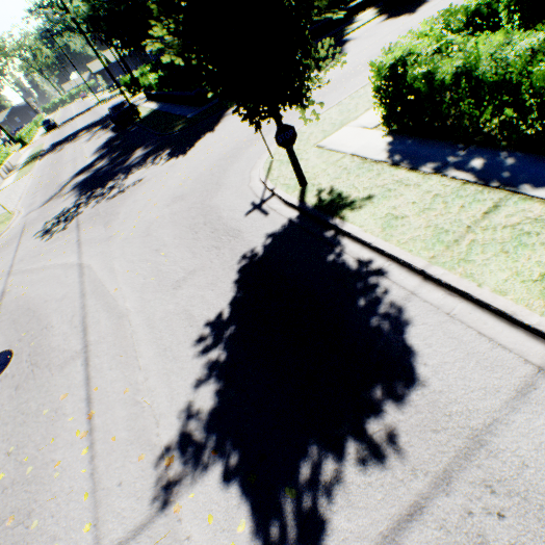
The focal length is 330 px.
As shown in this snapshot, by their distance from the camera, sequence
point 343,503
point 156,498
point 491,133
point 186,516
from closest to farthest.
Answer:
point 343,503 < point 186,516 < point 156,498 < point 491,133

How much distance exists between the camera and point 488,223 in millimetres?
4888

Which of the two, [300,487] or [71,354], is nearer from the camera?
[300,487]

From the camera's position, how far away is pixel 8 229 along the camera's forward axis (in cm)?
1770

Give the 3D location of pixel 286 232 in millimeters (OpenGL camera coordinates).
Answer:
(327, 891, -7208)

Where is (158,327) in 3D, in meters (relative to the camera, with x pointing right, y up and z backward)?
(-2.19, -1.04, -6.69)

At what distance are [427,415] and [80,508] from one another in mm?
4559

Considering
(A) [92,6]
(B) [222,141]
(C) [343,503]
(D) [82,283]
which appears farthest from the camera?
(A) [92,6]

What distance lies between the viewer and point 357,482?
3.44m

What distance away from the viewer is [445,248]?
16.1ft

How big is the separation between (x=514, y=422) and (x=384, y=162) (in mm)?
5783

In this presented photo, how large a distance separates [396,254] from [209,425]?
12.3ft

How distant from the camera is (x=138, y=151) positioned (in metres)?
19.0

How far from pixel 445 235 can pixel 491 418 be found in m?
2.78

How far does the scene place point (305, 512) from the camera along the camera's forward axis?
11.4 ft

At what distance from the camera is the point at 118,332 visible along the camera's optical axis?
714 cm

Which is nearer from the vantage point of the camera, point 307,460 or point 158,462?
point 307,460

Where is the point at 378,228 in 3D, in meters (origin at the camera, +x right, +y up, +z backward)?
(1.92, 0.81, -5.87)

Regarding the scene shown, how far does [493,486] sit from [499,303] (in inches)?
79.5

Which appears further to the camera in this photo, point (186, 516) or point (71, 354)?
point (71, 354)

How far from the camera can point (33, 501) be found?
5.01 m

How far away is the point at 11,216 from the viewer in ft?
63.0

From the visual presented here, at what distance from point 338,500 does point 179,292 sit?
502cm
